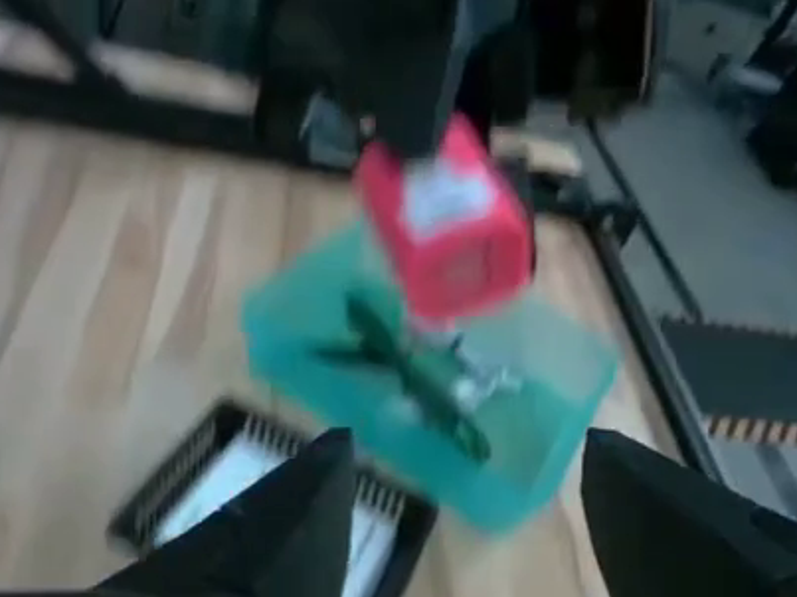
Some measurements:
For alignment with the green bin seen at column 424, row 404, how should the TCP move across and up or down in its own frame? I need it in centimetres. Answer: 0.7 to the left, then 15.3 down
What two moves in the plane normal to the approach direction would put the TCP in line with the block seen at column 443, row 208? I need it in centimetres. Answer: 0.5 to the left, then 3.5 up
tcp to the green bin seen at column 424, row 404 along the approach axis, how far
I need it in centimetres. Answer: 35.2
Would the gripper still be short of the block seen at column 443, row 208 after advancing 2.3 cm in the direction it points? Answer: Yes.
